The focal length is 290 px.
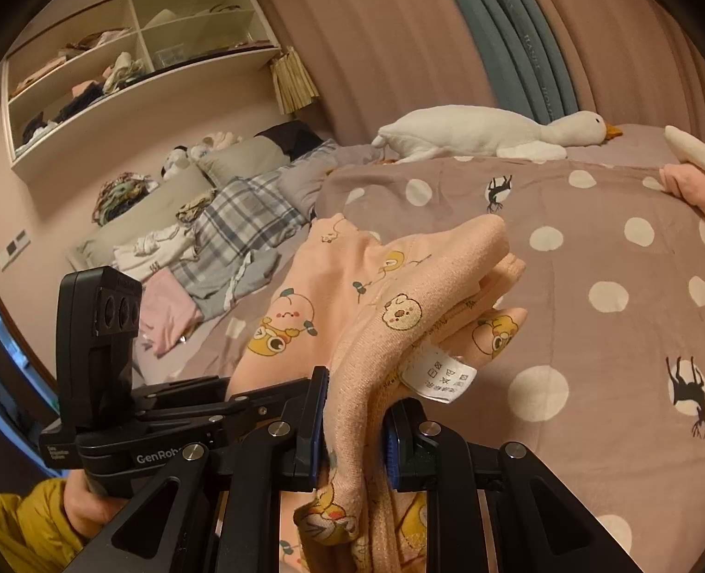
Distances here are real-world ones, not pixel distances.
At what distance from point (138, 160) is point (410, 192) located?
1396mm

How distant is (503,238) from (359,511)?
119 mm

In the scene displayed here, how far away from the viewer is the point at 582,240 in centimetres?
37.8

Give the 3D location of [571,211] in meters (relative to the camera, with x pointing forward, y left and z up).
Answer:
(0.413, -0.413, 0.150)

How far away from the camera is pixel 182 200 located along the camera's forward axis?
1.073 metres

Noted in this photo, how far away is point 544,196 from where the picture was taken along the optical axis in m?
0.463

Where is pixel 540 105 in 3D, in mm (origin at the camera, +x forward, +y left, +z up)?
(844, -796, 791)

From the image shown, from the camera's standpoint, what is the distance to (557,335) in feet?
0.894

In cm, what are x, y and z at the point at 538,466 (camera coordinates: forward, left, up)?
(5.6, -5.3, -5.0)

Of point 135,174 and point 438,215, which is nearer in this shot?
point 438,215

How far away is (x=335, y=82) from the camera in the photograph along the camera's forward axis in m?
1.386

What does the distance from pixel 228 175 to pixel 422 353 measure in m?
1.417

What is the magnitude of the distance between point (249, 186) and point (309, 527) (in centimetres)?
118.1

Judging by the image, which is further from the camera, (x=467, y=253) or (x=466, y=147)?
(x=466, y=147)

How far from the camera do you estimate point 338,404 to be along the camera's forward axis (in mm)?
85

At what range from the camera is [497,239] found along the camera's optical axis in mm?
108

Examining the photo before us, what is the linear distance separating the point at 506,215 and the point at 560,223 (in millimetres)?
120

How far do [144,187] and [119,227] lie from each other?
0.868 feet

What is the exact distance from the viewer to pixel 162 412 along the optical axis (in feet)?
0.362

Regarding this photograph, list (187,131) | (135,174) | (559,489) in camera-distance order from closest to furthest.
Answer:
(559,489) < (135,174) < (187,131)

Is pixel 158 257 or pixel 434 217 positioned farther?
pixel 158 257

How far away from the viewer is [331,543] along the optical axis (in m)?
0.068

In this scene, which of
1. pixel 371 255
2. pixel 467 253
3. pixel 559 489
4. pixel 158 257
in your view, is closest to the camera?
pixel 559 489
